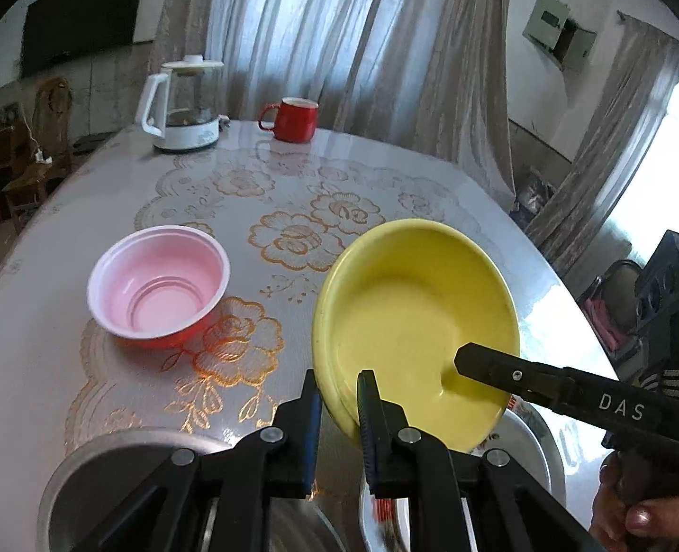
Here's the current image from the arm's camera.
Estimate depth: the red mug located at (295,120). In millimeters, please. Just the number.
529
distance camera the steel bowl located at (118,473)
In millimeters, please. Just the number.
95
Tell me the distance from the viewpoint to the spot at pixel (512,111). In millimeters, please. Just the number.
1803
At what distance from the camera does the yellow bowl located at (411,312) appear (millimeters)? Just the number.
161
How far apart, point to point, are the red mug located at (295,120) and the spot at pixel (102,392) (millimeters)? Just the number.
559
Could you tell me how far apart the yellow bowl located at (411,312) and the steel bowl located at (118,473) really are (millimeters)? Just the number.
194
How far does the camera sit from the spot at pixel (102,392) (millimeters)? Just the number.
152
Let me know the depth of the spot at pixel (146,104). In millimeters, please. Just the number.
324
